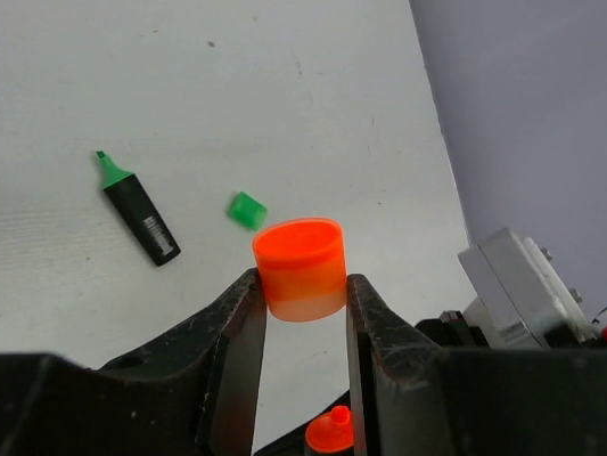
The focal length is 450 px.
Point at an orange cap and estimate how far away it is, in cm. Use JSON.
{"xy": [300, 253], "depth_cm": 12.8}
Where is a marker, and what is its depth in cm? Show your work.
Location: (122, 187)
Edges: (99, 152), (170, 259)
Span in the image = √((170 - 99)² + (259 - 152)²) = 128 px
True span ≈ 9.8 cm
Distance from the camera = focal length × true span / span in the image = 450 × 9.8 / 128 = 34.5 cm
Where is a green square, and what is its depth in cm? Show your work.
Location: (246, 211)
Edges: (232, 202), (263, 222)
Span in the image = √((263 - 232)² + (222 - 202)²) = 37 px
True span ≈ 3.4 cm
Distance from the camera = focal length × true span / span in the image = 450 × 3.4 / 37 = 41.4 cm
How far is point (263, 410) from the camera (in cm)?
40.6
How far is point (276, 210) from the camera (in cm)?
45.6
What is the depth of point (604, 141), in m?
0.600
